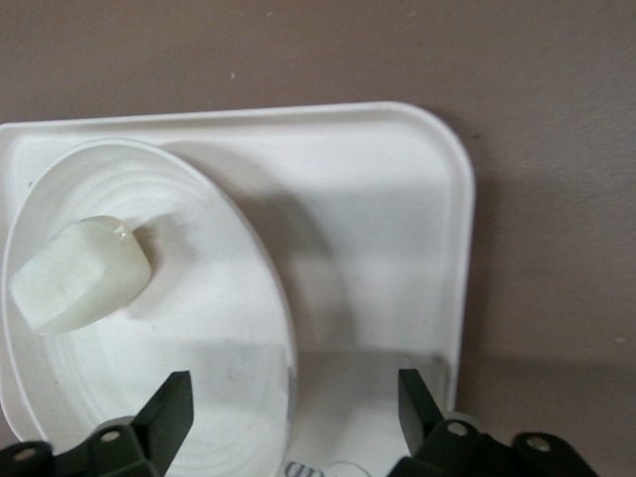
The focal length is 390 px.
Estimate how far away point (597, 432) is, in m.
0.134
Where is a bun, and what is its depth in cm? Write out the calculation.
Pixel: (79, 273)
Opposite edges: (19, 310), (137, 241)
Size in pixels = √((137 − 19)² + (310 − 241)²) = 137 px
Real size ≈ 6.2 cm
Distance = focal length × real size ÷ size in pixels = 390 × 6.2 ÷ 137 = 17.6 cm
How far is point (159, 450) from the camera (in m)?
0.121
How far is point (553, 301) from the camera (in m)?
0.135
